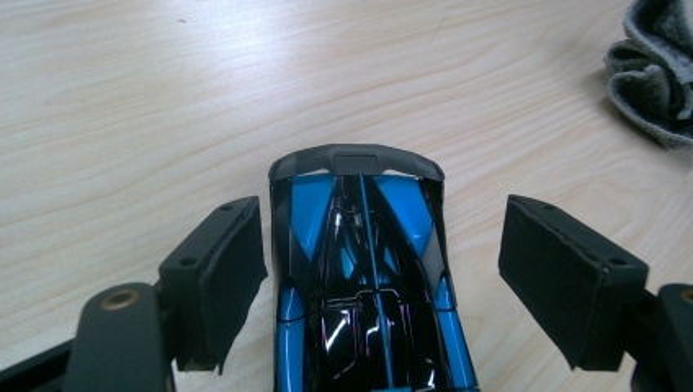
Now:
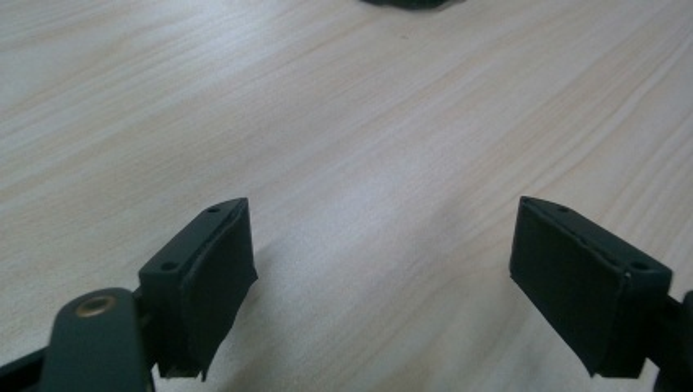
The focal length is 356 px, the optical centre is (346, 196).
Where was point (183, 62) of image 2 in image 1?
out of view
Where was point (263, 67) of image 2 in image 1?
out of view
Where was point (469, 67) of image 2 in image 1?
out of view
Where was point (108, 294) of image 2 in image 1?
on the gripper
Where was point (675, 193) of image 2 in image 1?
out of view
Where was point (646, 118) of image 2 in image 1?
out of view
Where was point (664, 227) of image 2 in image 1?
out of view
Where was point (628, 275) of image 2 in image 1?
on the gripper
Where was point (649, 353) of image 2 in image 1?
on the gripper
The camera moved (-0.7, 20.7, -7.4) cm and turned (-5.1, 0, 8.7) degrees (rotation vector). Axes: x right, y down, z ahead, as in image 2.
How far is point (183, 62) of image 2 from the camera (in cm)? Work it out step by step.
Same point in image 1: out of view, so can't triangulate
Depth by eye ≈ 14.9 cm
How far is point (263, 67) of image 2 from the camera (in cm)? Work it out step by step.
Same point in image 1: out of view, so can't triangulate
Depth by eye ≈ 15.2 cm
